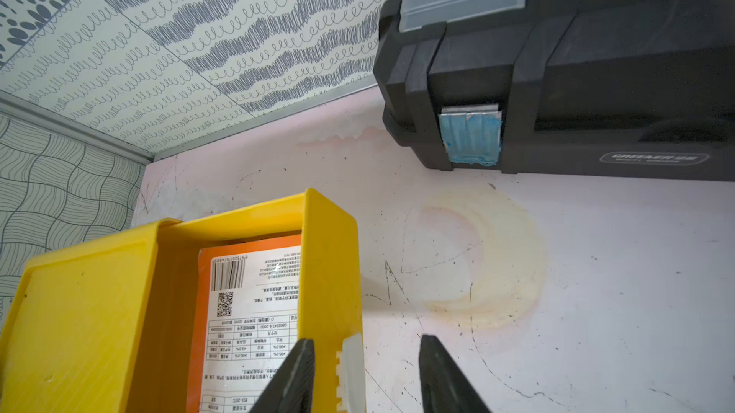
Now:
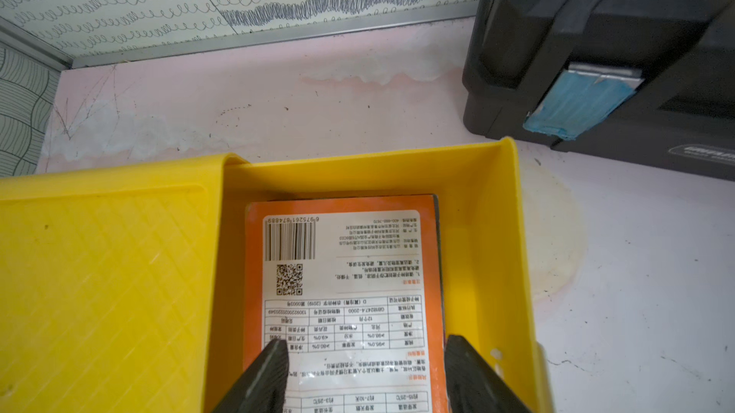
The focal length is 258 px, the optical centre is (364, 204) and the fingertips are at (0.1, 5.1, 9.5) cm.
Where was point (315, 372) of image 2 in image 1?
[235, 377]
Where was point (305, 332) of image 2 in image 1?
[230, 344]
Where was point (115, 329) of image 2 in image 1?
[98, 338]
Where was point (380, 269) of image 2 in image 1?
[285, 293]
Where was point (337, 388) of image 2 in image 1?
[250, 390]
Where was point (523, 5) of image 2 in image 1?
[383, 77]
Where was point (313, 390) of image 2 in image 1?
[233, 391]
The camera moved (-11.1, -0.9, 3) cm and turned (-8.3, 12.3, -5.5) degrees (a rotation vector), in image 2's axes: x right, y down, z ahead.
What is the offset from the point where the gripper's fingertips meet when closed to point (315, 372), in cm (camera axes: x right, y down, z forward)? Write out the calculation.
Same point in image 1: (235, 377)
Lens distortion: small
Corrected for the turn = (235, 377) rotated by (8.3, -12.3, 5.5) degrees = (155, 331)
Disparity in x = 155 - 315 = -160 px
Pixels from centre = 155 - 364 = -209 px
Depth = (focal length · move right - pixels from centre · move ahead) / disparity = (258 · (-11.1) - (-209) · 3) / (-160) = (-2863.8 - (-627)) / (-160) = -2236.8 / (-160) = 14.0 cm
Right of the camera ≈ -2.6 cm
Down from the camera ≈ 8.6 cm
Offset = (right, down, depth) - fingertips = (-2.6, 8.6, 14.0) - (0.1, 5.1, 9.5) = (-2.7, 3.5, 4.5) cm
Between the fingers? no
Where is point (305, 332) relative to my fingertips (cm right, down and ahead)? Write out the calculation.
Same point in image 1: (230, 344)
Lens distortion: small
Corrected for the turn = (230, 344) rotated by (8.3, -12.3, 5.5) degrees = (149, 299)
Disparity in x = 149 - 305 = -156 px
Pixels from centre = 149 - 364 = -215 px
Depth = (focal length · move right - pixels from centre · move ahead) / disparity = (258 · (-11.1) - (-215) · 3) / (-156) = (-2863.8 - (-645)) / (-156) = -2218.8 / (-156) = 14.2 cm
Right of the camera ≈ -3.2 cm
Down from the camera ≈ 6.6 cm
Offset = (right, down, depth) - fingertips = (-3.2, 6.6, 14.2) - (0.1, 5.1, 9.5) = (-3.3, 1.5, 4.7) cm
Between the fingers? no
